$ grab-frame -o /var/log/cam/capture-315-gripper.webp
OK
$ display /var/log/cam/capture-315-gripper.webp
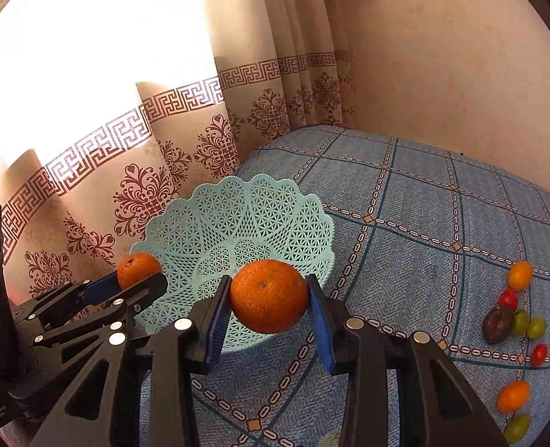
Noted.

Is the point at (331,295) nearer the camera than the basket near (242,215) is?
Yep.
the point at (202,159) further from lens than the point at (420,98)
Nope.
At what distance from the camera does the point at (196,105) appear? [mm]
331 millimetres.
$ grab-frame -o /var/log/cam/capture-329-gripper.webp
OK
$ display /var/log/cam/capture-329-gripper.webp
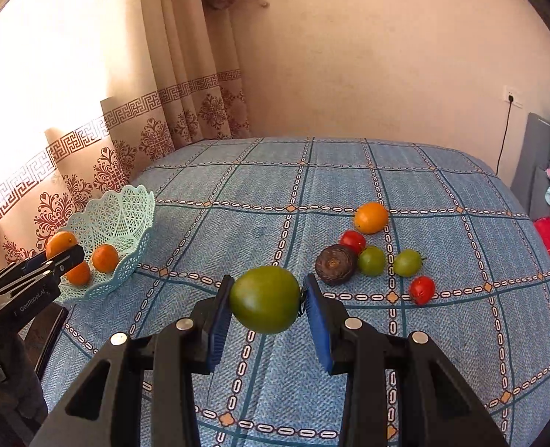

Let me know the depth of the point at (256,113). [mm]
1079 millimetres.
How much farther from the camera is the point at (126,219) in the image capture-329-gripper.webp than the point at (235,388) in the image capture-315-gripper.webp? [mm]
150 millimetres.
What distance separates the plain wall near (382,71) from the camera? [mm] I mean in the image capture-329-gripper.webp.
788 millimetres.
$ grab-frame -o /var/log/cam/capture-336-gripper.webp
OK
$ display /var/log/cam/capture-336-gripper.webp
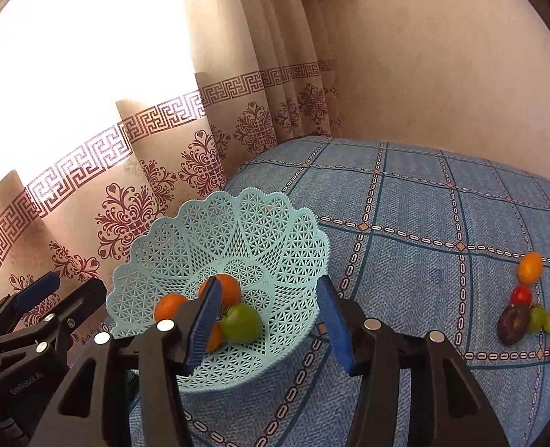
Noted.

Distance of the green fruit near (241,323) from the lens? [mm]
164 millimetres.
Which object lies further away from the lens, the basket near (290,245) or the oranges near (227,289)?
The basket.
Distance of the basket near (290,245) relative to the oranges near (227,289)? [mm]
77 millimetres.
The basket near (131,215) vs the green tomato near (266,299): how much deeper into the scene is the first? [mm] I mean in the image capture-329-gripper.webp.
212 millimetres.
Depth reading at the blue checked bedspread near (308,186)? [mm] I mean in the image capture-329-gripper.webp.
338 millimetres.
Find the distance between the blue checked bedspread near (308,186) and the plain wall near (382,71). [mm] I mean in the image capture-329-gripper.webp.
899 millimetres.
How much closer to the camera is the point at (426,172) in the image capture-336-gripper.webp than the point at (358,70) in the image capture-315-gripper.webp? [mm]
510 millimetres.
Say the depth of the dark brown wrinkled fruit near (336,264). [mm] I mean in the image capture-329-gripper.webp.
206 millimetres.
